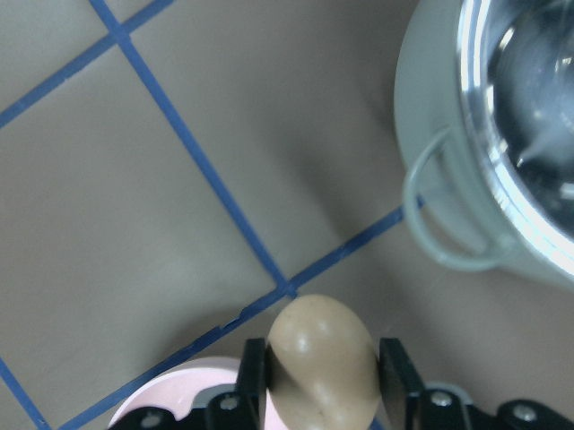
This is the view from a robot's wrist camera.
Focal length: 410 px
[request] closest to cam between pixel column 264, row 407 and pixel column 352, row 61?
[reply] pixel column 264, row 407
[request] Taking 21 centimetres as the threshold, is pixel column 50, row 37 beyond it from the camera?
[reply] yes
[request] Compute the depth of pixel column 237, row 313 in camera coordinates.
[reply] 34.2 centimetres
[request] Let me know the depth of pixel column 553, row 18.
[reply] 27.1 centimetres
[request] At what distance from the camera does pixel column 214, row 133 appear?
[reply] 33.4 centimetres
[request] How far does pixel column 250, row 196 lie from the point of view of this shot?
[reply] 33.6 centimetres
